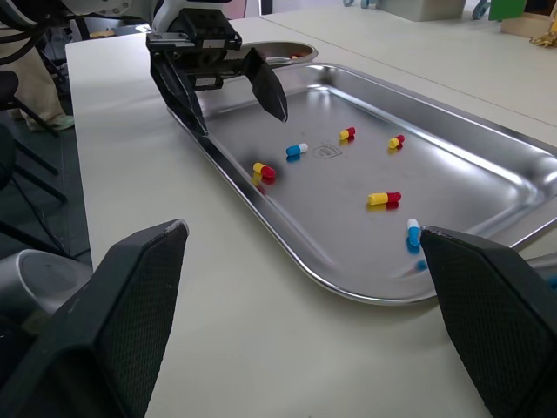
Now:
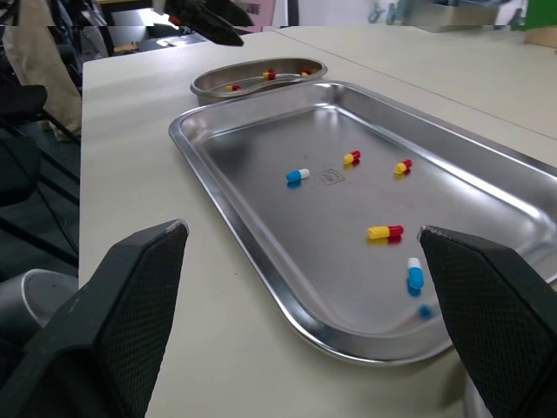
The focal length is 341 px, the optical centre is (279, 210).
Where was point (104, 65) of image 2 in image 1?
[88, 47]
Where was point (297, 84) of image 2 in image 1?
[289, 66]
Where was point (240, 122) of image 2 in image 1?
[236, 101]
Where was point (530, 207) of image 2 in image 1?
[513, 175]
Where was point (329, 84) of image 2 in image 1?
[321, 66]
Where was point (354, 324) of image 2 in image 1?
[361, 277]
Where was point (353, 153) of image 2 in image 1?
[349, 130]
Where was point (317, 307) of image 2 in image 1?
[325, 264]
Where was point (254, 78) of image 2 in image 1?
hidden
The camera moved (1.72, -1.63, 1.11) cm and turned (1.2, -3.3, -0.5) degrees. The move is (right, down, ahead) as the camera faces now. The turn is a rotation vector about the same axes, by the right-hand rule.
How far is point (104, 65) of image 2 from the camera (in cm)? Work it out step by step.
Match in image 1: (88, 47)
Lens distortion: small
Without the rotation = (88, 47) rotated by (-1.2, 3.3, 0.5) degrees = (116, 59)
Disparity in x = 116 - 104 = 12 px
Pixels from centre = 116 - 279 = -163 px
Depth = (focal length * move right - pixels from centre * move ahead) / disparity = (341 * 1.72 - (-163) * 1.11) / 12 = (586.52 - (-180.93)) / 12 = 767.45 / 12 = 64.0 cm
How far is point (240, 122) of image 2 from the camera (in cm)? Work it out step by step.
Match in image 1: (236, 101)
Lens distortion: small
Without the rotation = (236, 101) rotated by (-1.2, 3.3, 0.5) degrees = (257, 109)
Disparity in x = 257 - 240 = 17 px
Pixels from centre = 257 - 279 = -22 px
Depth = (focal length * move right - pixels from centre * move ahead) / disparity = (341 * 1.72 - (-22) * 1.11) / 17 = (586.52 - (-24.42)) / 17 = 610.94 / 17 = 35.9 cm
